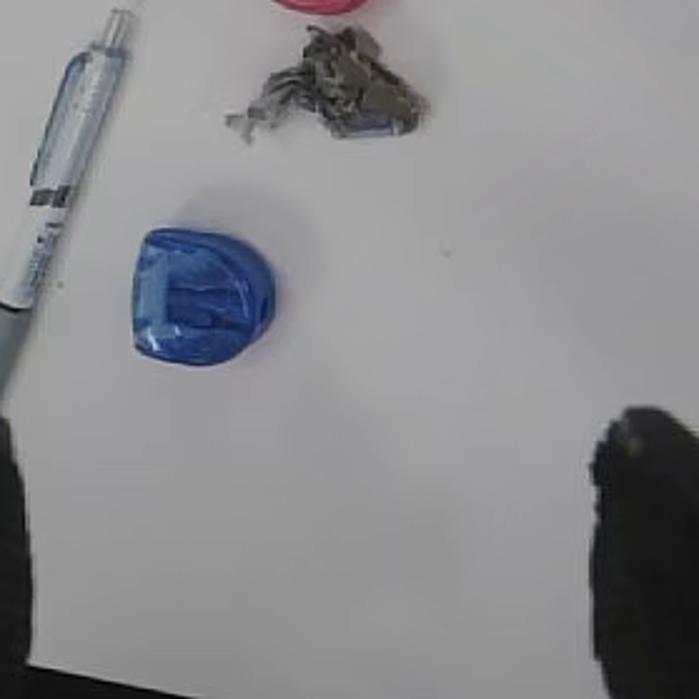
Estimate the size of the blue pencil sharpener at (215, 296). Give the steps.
True size ~ 4.1 cm
Edges: (134, 296), (274, 296)
Size in the image = 274 - 134 = 140 px
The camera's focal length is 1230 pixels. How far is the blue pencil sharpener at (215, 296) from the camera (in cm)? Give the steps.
Depth = focal length * true size / size in the image = 1230 * 4.1 / 140 = 36.0 cm
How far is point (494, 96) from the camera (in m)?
0.335
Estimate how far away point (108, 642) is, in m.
0.385
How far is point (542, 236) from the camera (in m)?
0.336
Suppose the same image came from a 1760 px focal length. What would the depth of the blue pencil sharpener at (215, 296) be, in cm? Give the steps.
Depth = focal length * true size / size in the image = 1760 * 4.1 / 140 = 51.5 cm
